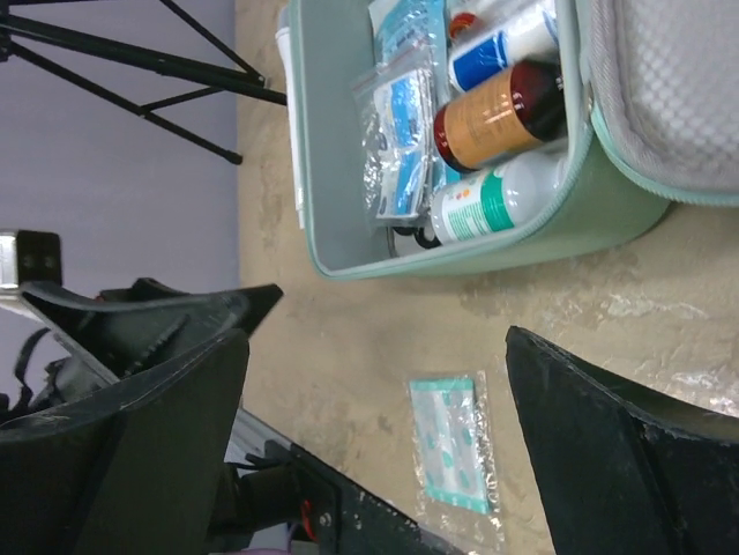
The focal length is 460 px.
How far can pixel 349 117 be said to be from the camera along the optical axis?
0.360 metres

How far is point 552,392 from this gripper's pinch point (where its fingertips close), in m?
0.059

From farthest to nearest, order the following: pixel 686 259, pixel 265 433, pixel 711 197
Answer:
pixel 265 433 > pixel 686 259 > pixel 711 197

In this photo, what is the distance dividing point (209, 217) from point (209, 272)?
0.092 metres

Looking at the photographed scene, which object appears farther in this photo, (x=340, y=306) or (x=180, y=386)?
(x=340, y=306)

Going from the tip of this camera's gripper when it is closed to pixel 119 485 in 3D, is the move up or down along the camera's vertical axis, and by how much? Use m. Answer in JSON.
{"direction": "down", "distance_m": 0.017}

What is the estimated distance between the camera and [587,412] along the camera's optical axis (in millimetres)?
93

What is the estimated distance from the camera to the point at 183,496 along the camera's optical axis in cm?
10.2

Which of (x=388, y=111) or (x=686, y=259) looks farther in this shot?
(x=388, y=111)

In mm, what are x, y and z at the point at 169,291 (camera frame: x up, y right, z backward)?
(-6, -166, -358)

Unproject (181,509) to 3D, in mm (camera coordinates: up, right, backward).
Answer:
(-51, -44, -101)

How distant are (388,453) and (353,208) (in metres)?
0.215

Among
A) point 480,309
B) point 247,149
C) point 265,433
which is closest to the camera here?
point 480,309

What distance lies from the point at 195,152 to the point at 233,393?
712 millimetres

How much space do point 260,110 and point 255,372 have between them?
382mm

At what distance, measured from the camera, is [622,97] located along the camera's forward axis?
0.138 meters

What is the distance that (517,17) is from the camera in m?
0.230

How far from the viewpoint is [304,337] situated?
541mm

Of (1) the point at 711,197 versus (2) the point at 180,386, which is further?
(1) the point at 711,197

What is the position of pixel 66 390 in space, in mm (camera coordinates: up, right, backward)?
(-67, -199, -285)

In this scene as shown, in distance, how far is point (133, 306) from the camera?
0.256m

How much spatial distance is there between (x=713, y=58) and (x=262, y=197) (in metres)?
0.584

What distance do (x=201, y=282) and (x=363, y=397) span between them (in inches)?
17.41

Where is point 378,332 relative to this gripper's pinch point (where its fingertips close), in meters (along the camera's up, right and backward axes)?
(-0.025, 0.001, -0.263)

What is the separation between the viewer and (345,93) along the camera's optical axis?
36.1 cm

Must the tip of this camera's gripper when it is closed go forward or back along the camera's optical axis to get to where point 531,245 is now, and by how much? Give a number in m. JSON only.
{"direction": "forward", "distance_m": 0.048}

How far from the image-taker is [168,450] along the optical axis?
0.311ft
